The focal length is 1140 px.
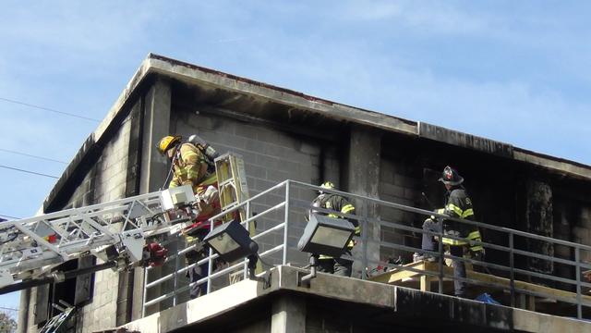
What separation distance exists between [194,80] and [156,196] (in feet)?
7.77

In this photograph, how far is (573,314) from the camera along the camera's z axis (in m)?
15.5

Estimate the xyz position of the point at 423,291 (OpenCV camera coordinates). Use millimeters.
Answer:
(1402, 1371, 12484)

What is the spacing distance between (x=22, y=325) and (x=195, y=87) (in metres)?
6.34

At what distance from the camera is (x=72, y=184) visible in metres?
19.1

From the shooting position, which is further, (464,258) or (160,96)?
(160,96)

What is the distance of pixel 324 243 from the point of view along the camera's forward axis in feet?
37.6

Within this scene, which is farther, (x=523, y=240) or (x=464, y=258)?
(x=523, y=240)

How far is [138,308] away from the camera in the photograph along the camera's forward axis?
1492 cm

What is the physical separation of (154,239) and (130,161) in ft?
6.73

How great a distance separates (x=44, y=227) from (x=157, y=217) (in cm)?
148

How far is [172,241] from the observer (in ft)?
49.6

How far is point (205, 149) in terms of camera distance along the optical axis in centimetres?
1431

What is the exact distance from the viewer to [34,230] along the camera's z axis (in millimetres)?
13180

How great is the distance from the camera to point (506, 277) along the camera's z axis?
1728 centimetres

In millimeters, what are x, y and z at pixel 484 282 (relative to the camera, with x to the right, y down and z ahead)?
(2194, 1346, 13234)

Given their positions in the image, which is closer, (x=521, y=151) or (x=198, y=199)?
(x=198, y=199)

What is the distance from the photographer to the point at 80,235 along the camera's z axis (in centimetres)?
1359

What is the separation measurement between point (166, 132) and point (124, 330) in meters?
3.02

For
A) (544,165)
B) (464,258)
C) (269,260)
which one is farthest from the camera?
(544,165)

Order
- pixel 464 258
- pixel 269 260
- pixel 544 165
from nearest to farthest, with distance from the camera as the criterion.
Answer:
1. pixel 464 258
2. pixel 269 260
3. pixel 544 165

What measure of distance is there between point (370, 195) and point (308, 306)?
17.3 ft

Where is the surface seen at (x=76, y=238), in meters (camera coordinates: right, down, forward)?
(-2.59, 0.85, 13.47)
